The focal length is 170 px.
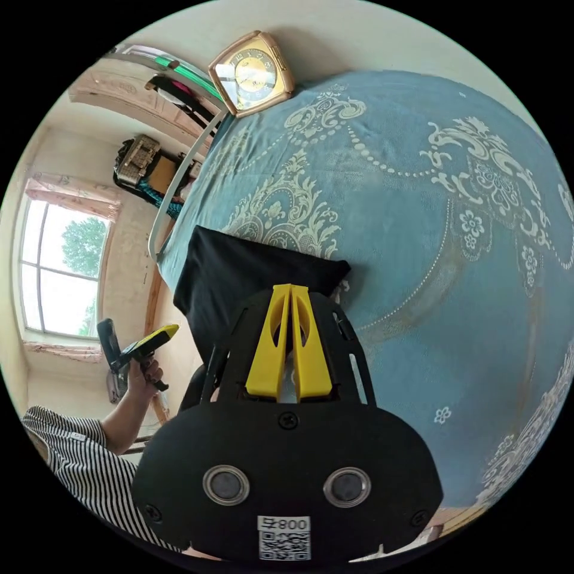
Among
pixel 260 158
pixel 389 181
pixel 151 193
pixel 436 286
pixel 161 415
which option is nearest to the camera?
pixel 436 286

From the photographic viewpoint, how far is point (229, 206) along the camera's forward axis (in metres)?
0.47

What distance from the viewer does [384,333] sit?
0.21 m

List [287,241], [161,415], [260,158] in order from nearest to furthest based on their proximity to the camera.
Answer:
[287,241]
[260,158]
[161,415]

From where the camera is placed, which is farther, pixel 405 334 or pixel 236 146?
pixel 236 146

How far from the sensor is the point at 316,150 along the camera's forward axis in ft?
1.03

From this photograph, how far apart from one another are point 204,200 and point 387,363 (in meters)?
0.79

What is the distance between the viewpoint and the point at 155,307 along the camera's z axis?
295.9 cm

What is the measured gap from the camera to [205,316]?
390 mm

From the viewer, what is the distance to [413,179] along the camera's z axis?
0.20 m

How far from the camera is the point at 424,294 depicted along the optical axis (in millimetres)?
185

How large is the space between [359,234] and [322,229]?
0.07 metres

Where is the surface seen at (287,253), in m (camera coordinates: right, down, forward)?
(-0.002, -0.067, 0.287)

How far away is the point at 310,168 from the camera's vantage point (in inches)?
12.55

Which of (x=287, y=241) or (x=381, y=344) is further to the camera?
(x=287, y=241)

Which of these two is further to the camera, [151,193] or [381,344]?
[151,193]

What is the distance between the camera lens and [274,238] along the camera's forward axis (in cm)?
34.6

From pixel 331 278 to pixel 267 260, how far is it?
126 mm

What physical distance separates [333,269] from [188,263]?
418 mm

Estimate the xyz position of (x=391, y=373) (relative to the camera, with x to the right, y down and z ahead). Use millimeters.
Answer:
(142, 114, 191)

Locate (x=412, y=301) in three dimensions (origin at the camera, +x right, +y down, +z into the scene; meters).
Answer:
(0.171, 0.014, 0.194)

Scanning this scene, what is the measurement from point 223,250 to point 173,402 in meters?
3.47

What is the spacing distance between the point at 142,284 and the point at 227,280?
3.63m
